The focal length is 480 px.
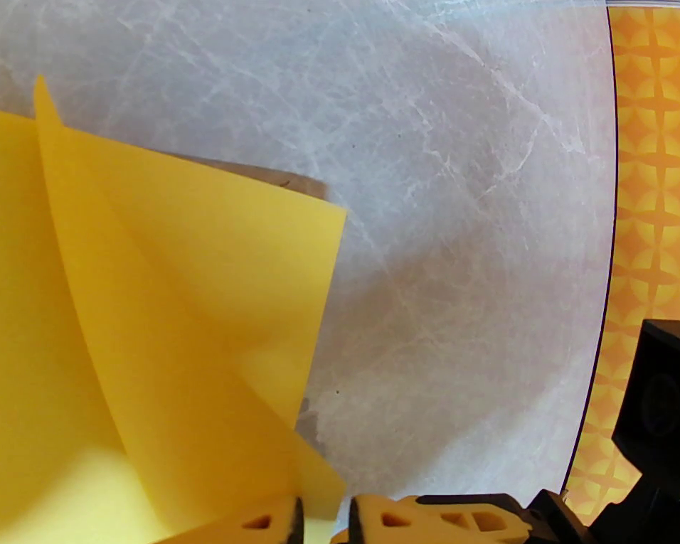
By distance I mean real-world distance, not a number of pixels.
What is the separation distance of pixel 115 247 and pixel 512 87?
21.7 cm

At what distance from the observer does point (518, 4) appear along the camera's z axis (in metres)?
0.229

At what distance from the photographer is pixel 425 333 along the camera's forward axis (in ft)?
0.619

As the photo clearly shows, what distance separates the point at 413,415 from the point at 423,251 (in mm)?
69

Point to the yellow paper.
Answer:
[179,284]

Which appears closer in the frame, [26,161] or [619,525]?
[26,161]

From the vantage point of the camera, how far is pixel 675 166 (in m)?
0.479

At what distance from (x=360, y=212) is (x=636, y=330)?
21.89 inches

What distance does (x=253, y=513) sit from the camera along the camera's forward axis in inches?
3.06

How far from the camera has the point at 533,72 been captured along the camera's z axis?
24.9cm

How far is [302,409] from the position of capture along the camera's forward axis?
143mm

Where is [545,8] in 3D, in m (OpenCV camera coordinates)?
(0.144, -0.179, 0.265)

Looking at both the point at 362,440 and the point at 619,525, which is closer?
the point at 619,525

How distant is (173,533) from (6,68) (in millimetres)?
115

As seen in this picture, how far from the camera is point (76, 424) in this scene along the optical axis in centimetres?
8.6

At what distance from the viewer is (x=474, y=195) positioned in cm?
20.4

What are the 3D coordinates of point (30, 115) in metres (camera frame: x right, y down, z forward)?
(-0.059, -0.030, 0.074)

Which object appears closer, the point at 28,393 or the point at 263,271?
the point at 28,393
